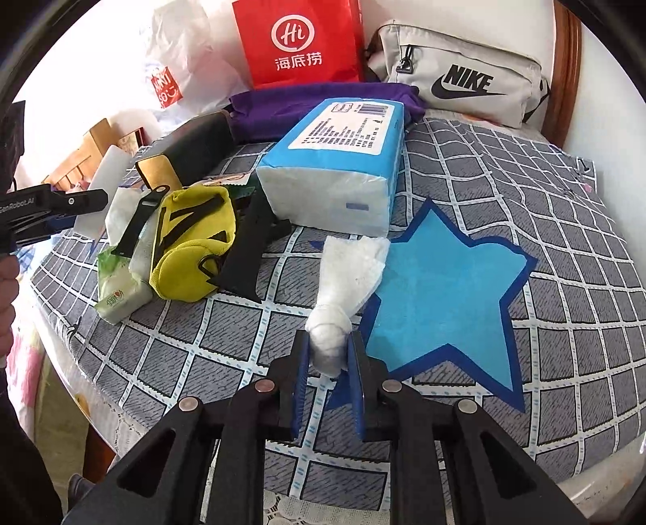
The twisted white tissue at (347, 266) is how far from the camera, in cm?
14.7
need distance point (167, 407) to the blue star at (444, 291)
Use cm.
18.4
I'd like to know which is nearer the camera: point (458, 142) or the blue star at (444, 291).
blue star at (444, 291)
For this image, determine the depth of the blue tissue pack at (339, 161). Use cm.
14.0
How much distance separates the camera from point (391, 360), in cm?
11.9
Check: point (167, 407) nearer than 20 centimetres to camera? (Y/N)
Y.
